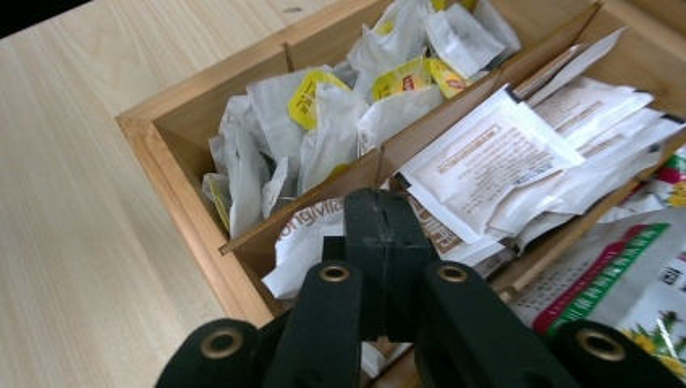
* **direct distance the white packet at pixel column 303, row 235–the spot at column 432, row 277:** 5 cm
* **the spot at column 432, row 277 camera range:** 7 cm
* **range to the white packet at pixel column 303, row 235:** 11 cm
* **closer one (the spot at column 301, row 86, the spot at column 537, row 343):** The spot at column 537, row 343
